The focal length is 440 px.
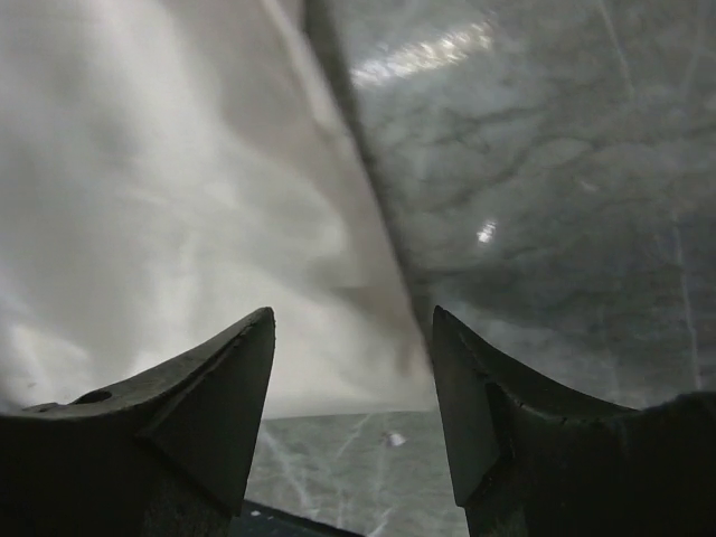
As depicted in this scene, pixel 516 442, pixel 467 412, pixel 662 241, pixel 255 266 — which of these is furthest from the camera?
pixel 255 266

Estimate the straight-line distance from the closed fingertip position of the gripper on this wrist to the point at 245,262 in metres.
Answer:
0.060

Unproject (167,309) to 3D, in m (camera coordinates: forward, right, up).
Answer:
(0.213, -0.097, -0.021)

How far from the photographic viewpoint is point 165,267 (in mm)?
194

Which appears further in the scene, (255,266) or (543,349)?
(255,266)

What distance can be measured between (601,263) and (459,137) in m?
0.059

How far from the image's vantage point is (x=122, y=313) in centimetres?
22.7

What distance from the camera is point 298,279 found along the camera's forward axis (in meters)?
0.177

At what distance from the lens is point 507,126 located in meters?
0.132

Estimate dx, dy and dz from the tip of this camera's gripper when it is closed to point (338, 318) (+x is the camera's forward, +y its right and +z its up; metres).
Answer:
(0.030, -0.006, -0.003)

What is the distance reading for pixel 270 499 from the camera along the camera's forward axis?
10.87 inches

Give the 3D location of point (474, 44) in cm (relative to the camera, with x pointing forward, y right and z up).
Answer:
(12.8, 3.2, 6.5)

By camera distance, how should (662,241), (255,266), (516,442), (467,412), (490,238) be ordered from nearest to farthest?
(516,442)
(467,412)
(662,241)
(490,238)
(255,266)

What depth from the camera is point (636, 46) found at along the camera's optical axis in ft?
0.362

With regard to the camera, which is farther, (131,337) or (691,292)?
(131,337)

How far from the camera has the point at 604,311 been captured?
0.138 meters

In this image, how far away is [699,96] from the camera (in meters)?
0.108

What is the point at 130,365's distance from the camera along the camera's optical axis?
25.5 cm

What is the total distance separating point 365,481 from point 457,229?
0.147 meters

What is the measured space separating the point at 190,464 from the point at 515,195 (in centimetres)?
11.4

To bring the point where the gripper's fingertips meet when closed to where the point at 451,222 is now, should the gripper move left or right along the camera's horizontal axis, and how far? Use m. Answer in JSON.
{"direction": "right", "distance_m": 0.034}

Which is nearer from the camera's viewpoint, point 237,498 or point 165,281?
point 237,498

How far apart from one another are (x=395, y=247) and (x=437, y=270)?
1.8 centimetres

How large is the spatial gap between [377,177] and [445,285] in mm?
47

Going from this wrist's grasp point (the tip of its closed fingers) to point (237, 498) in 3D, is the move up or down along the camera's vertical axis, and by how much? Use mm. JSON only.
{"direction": "down", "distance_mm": 40}

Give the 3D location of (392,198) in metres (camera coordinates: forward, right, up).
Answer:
(0.159, 0.009, 0.024)

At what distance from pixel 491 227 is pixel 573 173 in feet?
0.097
